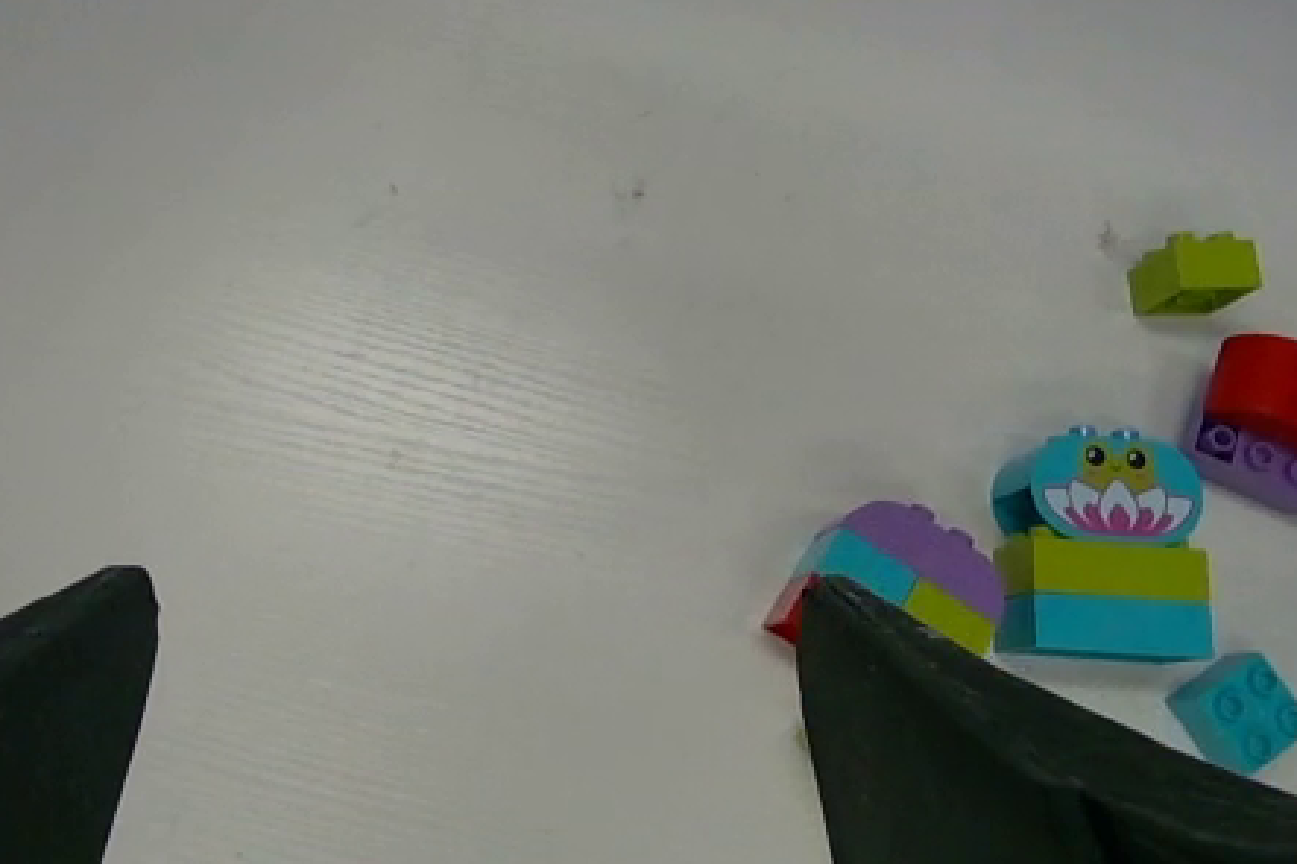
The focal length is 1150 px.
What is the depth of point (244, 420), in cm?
41.8
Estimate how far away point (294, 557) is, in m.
0.408
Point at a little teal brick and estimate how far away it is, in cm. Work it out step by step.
Pixel: (1239, 713)
Edge pixels: (1199, 744), (1281, 682)
Size in the image = sqrt((1281 - 1199)**2 + (744 - 682)**2) = 103 px
Physical size ~ 3.5 cm
Distance = focal length * physical size / size in the image = 1150 * 3.5 / 103 = 39.1 cm
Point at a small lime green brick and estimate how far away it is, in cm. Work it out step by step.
Pixel: (1195, 273)
Edge pixels: (1194, 235), (1194, 314)
Size in the image = 314 - 235 = 79 px
Physical size ~ 3.1 cm
Distance = focal length * physical size / size in the image = 1150 * 3.1 / 79 = 45.1 cm
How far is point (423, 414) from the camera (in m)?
0.422
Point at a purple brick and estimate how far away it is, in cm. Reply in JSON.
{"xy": [1234, 461], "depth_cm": 41.3}
